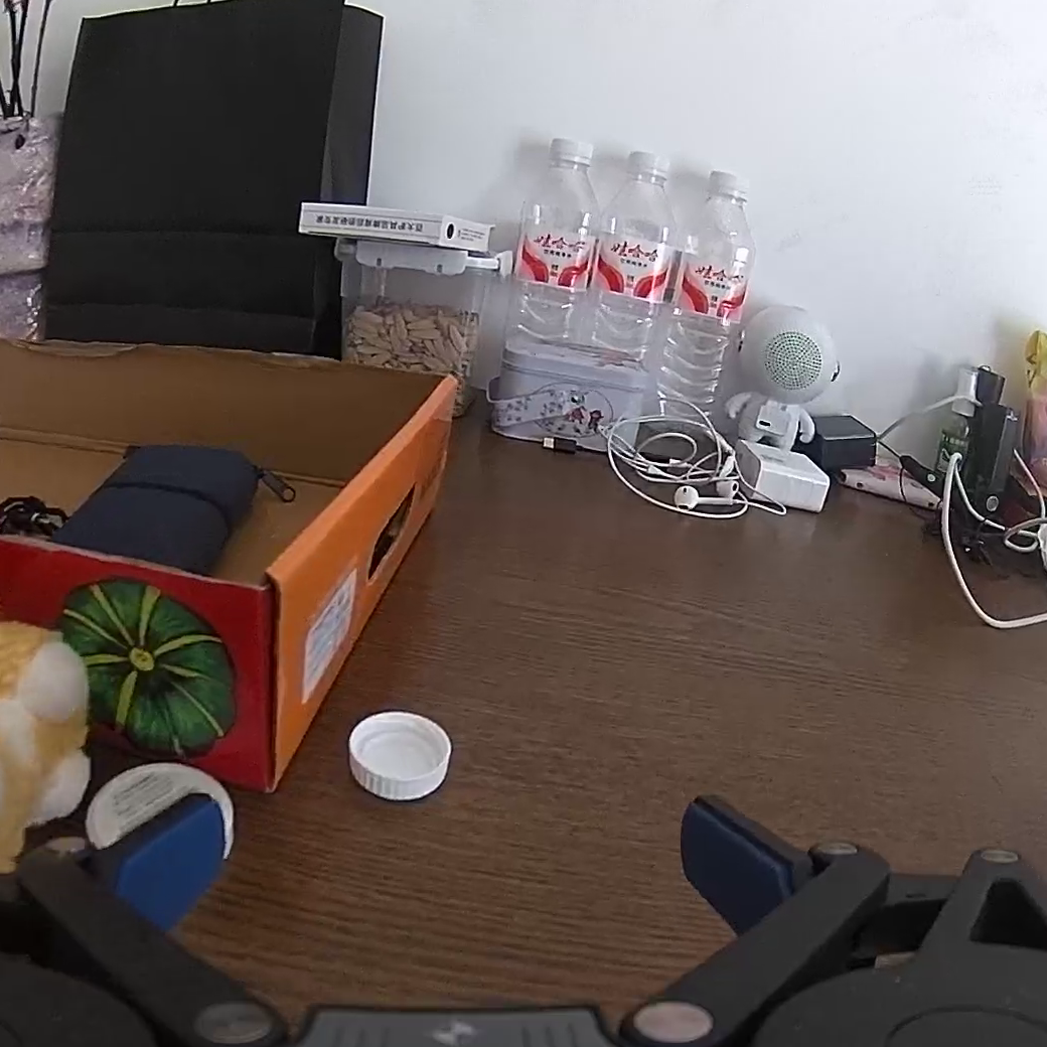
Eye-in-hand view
### Give your best guess for how wide the white cap @ <396, 751> is. Use centimetres. Answer in JSON.
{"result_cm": 3.0}

### checking depth order, the box @ <49, 419> or the white cap @ <396, 751> nearer the camera? Answer in JSON.
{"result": "white cap"}

